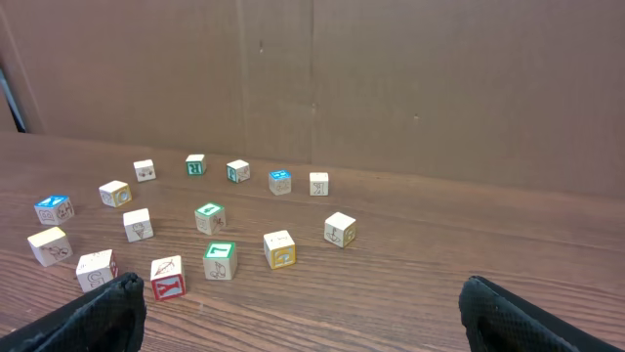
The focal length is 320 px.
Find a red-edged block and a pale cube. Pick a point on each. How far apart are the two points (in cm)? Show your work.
Red-edged block: at (168, 285), depth: about 32.1 cm
Pale cube: at (220, 255), depth: about 34.4 cm
Difference in the image plane: about 5.2 cm
Depth difference = 34.4 - 32.1 = 2.3 cm
Total distance = sqrt(difference in the image plane^2 + depth difference^2) = sqrt(5.2^2 + 2.3^2) = 5.7 cm
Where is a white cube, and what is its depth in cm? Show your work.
Pixel: (339, 231)
Edge pixels: (325, 222), (355, 236)
Size in pixels = sqrt((355 - 325)^2 + (236 - 222)^2) = 33 px
Actual size: about 4.3 cm
Depth = focal length * actual size / size in pixels = 320 * 4.3 / 33 = 41.7 cm
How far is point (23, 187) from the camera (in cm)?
55.1
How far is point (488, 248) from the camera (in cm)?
40.2
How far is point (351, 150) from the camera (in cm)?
61.7
